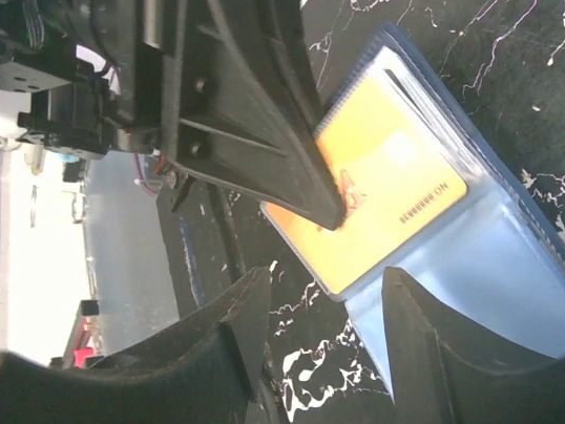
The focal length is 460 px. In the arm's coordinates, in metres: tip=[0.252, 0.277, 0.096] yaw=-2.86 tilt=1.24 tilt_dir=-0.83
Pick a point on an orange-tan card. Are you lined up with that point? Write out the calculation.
Orange-tan card: pixel (400, 185)
Spot straight below the gripper: (461, 271)
Offset right in the picture ≈ 0.013 m, after correcting for the viewing angle (in raw pixels, the point is left of the landing spot)
Offset up in the picture ≈ 0.031 m
Picture right, in the arm's axes = (cos(yaw), sin(yaw)) = (cos(-2.86), sin(-2.86)) = (-0.961, -0.278)
Picture up, in the arm's axes = (-sin(yaw), cos(yaw)) = (0.278, -0.961)
Move = offset right * picture right + offset up * picture up = 0.013 * (-0.961, -0.278) + 0.031 * (0.278, -0.961) = (-0.004, -0.033) m
New position = tip + move = (0.252, 0.277) + (-0.004, -0.033) = (0.248, 0.244) m
Distance to move = sqrt((-0.004)^2 + (-0.033)^2) = 0.033 m
Lined up (within 0.02 m)? 0.033 >= 0.02, so no
